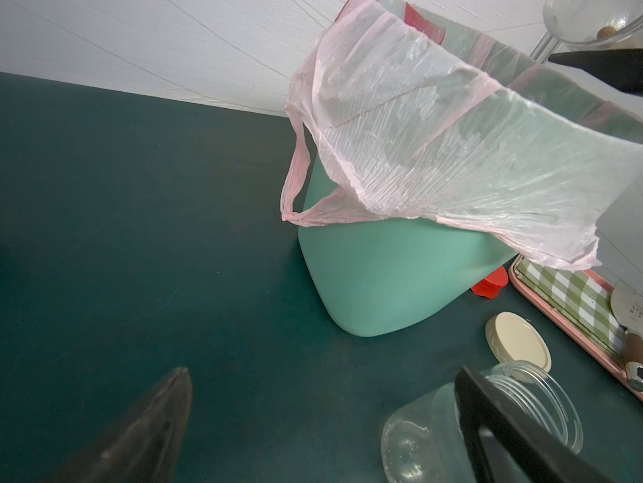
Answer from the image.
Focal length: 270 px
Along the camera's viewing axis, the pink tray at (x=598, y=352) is 402 millimetres out.
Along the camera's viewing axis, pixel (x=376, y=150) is 168 millimetres out.
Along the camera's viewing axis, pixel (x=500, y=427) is 74 millimetres out.
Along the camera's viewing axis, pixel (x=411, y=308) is 266 millimetres out.
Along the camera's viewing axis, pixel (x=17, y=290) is 244 millimetres out.
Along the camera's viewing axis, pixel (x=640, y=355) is 398 millimetres out.
